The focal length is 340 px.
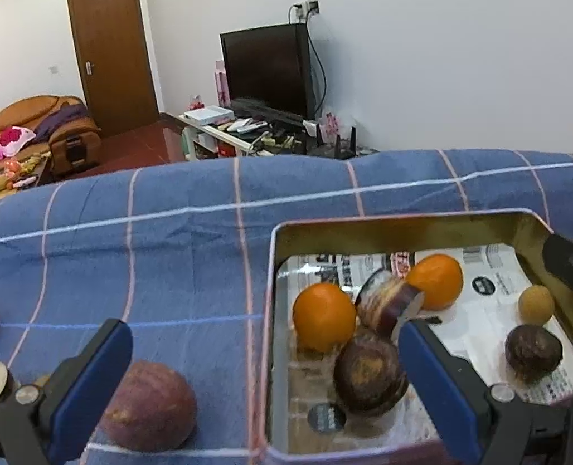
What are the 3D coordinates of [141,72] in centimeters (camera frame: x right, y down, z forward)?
(-175.9, -197.9, 359.3)

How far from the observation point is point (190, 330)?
0.677ft

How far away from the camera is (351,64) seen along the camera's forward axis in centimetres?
130.1

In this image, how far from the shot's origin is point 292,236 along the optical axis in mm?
224

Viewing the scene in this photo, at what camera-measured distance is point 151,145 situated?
10.472 ft

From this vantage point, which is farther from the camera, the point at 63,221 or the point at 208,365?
the point at 63,221

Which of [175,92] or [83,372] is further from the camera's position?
[175,92]

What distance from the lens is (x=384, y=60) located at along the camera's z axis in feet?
3.79

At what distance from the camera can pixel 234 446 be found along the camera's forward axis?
14.1cm

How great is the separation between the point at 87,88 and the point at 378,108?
3.56 metres

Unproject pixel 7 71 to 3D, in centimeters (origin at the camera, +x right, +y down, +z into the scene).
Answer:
(-307.8, -180.8, 253.1)

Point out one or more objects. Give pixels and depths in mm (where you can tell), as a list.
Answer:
- pink-rimmed tin tray [273, 348]
- blue checked cloth [173, 236]: 245 mm
- small yellow-brown round fruit [535, 304]: 172 mm
- purple passion fruit [148, 406]: 120 mm

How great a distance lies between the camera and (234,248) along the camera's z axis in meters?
0.25

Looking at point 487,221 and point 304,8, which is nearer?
point 487,221

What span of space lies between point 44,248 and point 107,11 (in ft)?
13.87

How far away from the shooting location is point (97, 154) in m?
2.75

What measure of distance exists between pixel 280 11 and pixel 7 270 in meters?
1.75

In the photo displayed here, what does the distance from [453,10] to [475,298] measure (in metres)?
1.06
